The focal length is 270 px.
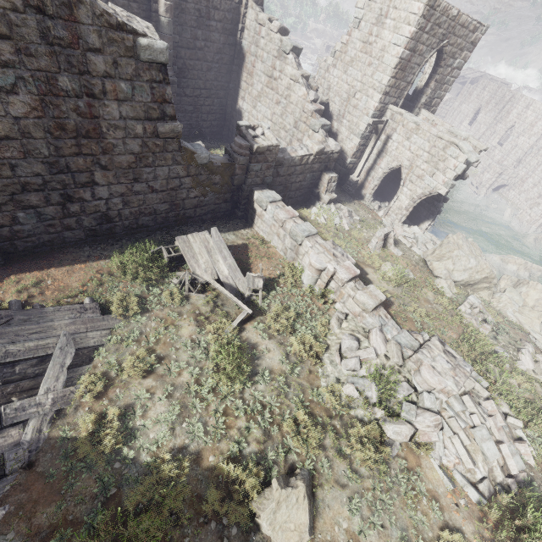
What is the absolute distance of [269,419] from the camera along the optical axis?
636 centimetres

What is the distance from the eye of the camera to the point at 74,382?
19.7 ft

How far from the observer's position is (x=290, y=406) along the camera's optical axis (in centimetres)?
677

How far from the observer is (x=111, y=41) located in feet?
20.3

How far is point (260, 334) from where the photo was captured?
316 inches

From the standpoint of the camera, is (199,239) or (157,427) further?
(199,239)

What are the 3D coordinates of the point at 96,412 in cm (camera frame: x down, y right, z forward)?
(300, -369, 572)

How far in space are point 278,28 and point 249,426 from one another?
58.6ft

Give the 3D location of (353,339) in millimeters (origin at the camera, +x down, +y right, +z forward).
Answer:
(2011, 2435, 7992)

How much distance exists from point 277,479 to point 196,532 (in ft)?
5.21

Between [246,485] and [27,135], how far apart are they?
9163mm

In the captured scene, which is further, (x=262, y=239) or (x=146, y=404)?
(x=262, y=239)

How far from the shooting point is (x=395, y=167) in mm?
16609

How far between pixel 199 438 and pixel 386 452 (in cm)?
428

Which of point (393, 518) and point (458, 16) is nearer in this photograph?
point (393, 518)

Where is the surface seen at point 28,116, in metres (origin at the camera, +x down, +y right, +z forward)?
(-3.54, -5.55, 6.20)

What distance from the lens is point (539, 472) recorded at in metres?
7.01

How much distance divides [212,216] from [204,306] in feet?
16.5

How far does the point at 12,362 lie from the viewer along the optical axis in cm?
552

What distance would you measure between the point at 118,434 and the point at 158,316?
3.04 metres

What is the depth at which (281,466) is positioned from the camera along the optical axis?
5730 millimetres

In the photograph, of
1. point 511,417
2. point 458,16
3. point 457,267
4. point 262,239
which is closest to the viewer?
point 511,417

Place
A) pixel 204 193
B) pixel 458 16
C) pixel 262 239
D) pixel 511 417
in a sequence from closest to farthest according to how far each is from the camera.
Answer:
pixel 511 417 → pixel 204 193 → pixel 262 239 → pixel 458 16
